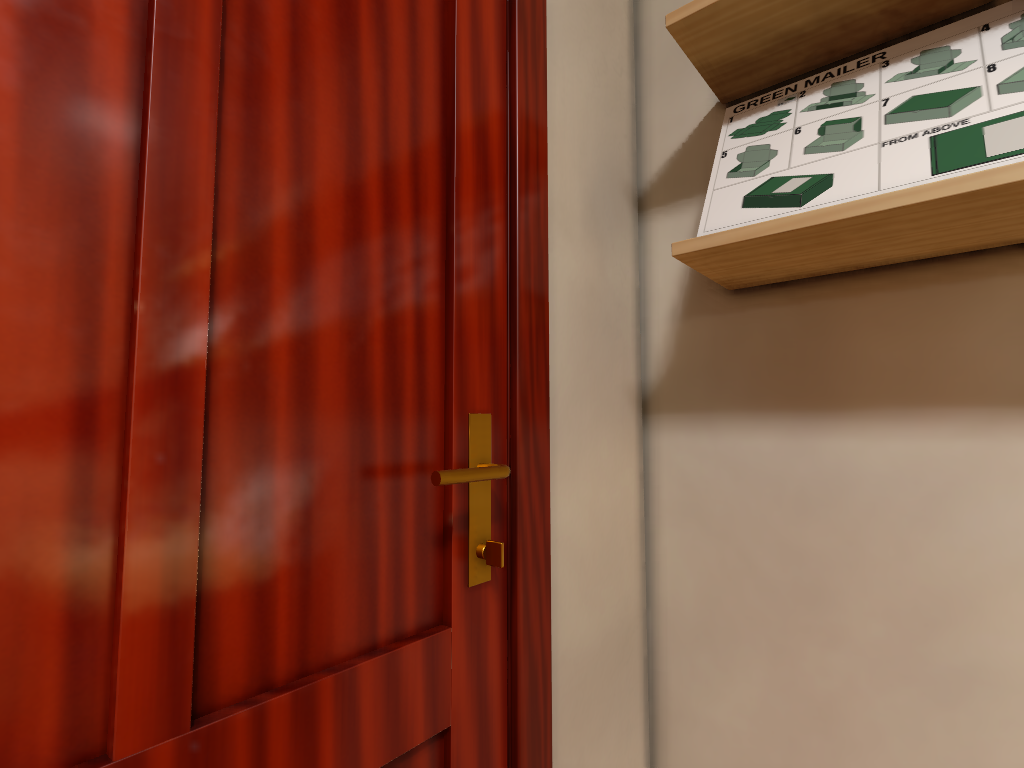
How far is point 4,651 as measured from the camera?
1.127ft

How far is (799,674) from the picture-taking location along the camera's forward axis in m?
0.824

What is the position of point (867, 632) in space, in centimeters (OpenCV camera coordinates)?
(51.8, 36.2, 77.2)

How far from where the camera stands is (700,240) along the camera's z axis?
716 mm

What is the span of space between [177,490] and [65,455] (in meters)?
0.074

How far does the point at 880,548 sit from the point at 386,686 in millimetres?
703

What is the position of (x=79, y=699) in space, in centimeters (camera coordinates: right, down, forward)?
(-30.3, 22.1, 37.1)

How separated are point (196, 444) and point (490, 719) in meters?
0.493

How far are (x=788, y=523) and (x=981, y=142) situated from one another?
560 millimetres

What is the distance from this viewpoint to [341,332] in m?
0.545

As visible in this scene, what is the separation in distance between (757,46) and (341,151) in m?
0.665

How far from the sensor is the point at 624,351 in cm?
97.9

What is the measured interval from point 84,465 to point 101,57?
306 mm

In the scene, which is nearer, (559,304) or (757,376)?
(559,304)

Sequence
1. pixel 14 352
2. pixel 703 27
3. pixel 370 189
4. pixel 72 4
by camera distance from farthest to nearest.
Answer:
pixel 703 27 → pixel 370 189 → pixel 72 4 → pixel 14 352

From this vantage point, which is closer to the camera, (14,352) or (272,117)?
(14,352)

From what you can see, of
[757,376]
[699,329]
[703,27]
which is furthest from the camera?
[699,329]

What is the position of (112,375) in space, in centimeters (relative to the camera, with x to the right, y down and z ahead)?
(-29.8, -0.6, 39.5)

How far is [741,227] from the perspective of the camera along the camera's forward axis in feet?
2.239

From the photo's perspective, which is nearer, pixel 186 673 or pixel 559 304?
pixel 186 673

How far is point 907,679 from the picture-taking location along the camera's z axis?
73.9 centimetres

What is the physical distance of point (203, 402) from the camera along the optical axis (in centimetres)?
42.8

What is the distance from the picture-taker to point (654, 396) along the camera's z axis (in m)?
1.007
